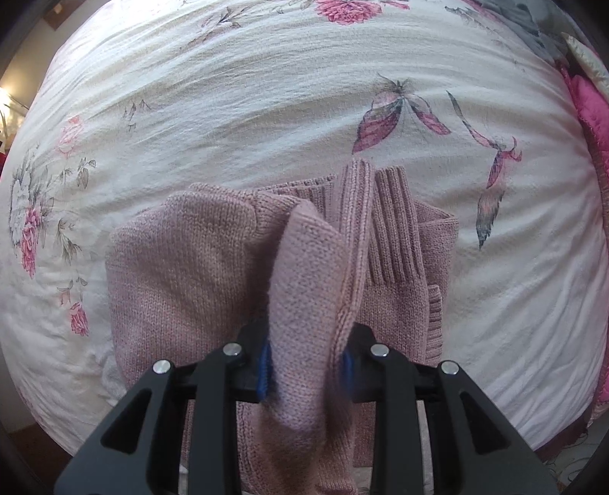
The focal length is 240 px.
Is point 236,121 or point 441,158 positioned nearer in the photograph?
point 441,158

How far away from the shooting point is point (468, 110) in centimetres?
15.2

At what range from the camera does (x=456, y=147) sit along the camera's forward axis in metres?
0.16

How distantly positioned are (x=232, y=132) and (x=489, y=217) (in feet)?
0.79

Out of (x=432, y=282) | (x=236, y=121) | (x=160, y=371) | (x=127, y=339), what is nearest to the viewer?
(x=160, y=371)

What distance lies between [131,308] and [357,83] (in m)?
0.24

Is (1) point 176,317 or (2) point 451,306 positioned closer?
(1) point 176,317

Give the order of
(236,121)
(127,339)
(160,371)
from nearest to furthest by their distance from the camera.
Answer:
(160,371) < (127,339) < (236,121)

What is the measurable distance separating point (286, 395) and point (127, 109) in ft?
1.13

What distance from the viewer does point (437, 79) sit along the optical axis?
15.4 centimetres

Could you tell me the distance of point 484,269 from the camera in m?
0.16

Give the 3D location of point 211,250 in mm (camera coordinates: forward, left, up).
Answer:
(109, 45, -2)

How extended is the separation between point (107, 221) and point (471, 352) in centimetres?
39.0

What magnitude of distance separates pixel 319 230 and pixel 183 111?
0.709 ft

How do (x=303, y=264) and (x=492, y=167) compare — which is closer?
(x=303, y=264)

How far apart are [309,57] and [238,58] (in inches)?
3.08

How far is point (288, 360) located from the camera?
0.255ft

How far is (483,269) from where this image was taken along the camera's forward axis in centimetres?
16.3

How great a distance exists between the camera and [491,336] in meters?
0.16

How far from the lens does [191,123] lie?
0.19 meters

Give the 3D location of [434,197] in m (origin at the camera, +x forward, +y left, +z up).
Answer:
(0.162, -0.102, 0.040)

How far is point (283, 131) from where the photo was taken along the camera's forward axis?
0.584 feet

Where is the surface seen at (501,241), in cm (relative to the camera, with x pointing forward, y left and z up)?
(16.2, -18.2, 0.6)
